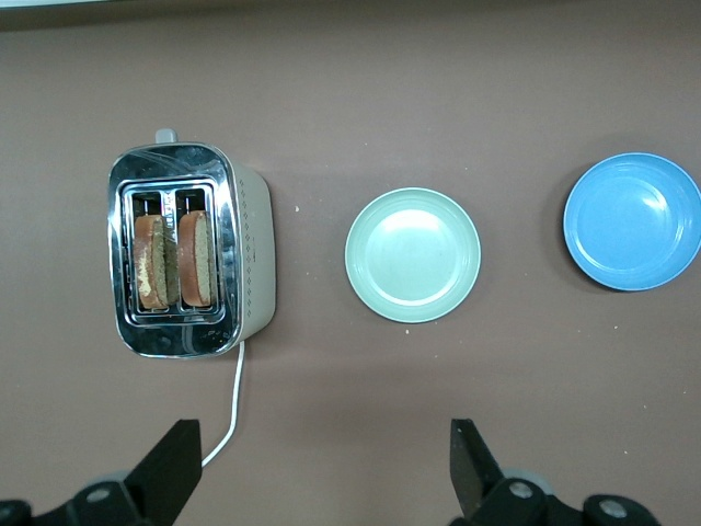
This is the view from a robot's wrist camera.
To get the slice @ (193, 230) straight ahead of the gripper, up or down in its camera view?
Go up to aim at the slice @ (193, 230).
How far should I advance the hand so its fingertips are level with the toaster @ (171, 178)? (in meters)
0.325 metres forward.
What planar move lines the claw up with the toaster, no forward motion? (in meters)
I'd say 0.197 metres left and 0.136 metres up.
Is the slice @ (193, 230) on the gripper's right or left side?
Hmm, left.
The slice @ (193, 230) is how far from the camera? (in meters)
Roughly 0.444 metres.
